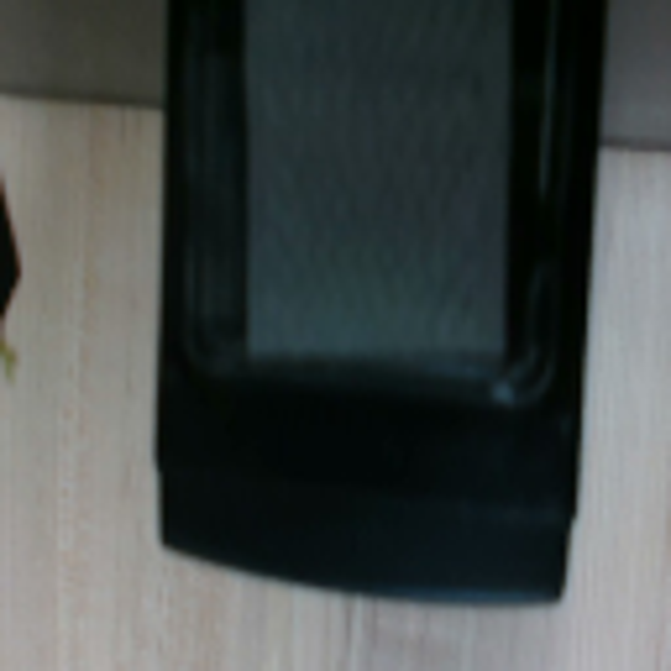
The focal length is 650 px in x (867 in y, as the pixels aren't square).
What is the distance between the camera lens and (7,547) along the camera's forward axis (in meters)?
0.27
